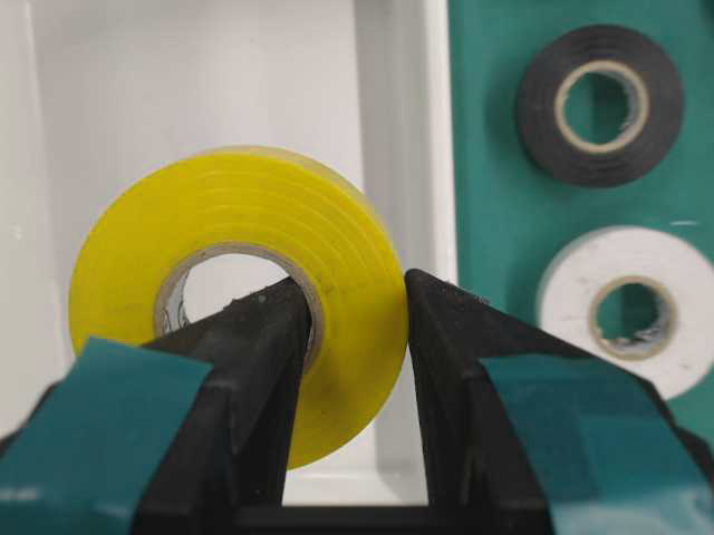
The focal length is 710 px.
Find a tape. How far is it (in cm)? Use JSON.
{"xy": [616, 52], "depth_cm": 29.2}
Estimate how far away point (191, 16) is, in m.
0.34
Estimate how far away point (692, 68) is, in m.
0.31
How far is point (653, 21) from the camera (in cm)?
30.6
